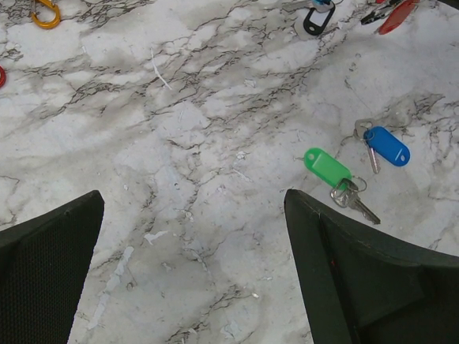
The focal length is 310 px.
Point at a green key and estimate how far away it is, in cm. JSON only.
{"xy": [319, 162], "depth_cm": 27.5}
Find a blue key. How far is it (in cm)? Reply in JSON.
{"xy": [378, 138], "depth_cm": 28.7}
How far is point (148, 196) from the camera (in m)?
0.247
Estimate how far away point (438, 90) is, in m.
0.319
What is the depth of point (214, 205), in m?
0.254
